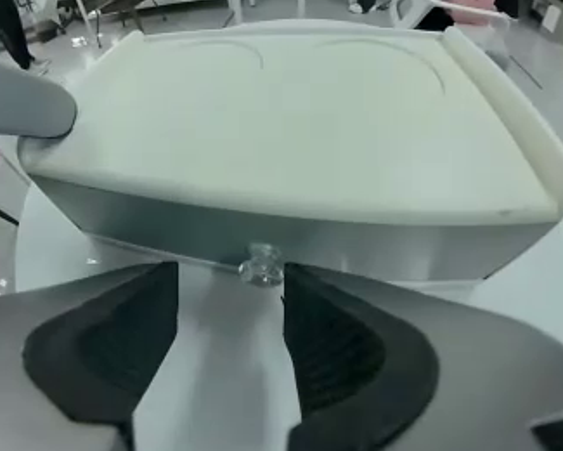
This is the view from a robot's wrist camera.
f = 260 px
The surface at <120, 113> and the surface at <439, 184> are 14.5 cm apart.
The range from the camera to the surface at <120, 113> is 10.7 cm.
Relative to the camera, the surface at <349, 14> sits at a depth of 192.9 cm.
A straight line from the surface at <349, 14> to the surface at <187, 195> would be 273.7 cm long.
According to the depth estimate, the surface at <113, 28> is 203.7 cm from the camera.
